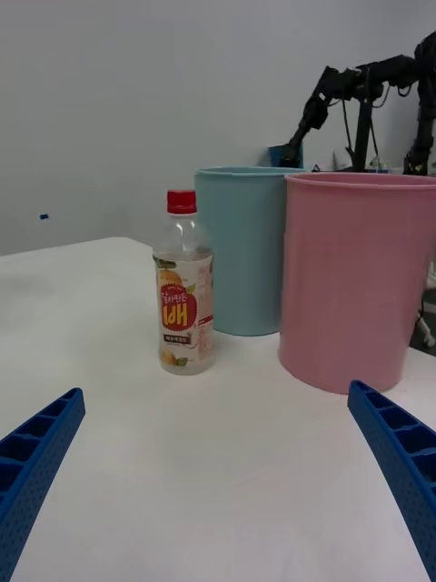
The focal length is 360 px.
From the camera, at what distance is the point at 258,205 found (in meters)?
0.44

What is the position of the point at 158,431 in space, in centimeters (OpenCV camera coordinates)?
(-5.3, 13.1, 33.9)

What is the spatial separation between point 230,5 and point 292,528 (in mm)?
2058

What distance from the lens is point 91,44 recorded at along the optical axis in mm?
1335

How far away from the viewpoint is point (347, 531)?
0.819 feet

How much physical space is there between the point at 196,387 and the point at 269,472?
13.2 cm

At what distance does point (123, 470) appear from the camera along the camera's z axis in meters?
0.30

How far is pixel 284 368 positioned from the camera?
43.7 centimetres

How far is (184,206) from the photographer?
368 millimetres

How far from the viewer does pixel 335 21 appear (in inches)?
83.25

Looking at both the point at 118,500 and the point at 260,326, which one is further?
the point at 260,326

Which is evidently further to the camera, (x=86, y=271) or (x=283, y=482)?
(x=86, y=271)

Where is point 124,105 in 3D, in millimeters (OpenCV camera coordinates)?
(-373, -785, 1478)

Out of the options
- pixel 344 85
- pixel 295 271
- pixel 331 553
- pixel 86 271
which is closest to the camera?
pixel 331 553

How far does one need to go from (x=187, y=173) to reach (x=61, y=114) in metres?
0.62

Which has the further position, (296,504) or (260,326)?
(260,326)

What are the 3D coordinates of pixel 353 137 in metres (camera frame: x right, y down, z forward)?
(1.008, -1.126, 2.554)

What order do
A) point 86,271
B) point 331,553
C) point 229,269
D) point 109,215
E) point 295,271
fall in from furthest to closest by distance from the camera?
point 109,215, point 86,271, point 229,269, point 295,271, point 331,553

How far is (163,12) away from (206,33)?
0.23 metres

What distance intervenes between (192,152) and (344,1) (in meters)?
1.43

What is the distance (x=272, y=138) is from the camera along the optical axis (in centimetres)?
205.4

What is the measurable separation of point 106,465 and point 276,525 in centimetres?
14.6

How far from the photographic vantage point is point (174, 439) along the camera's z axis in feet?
1.08
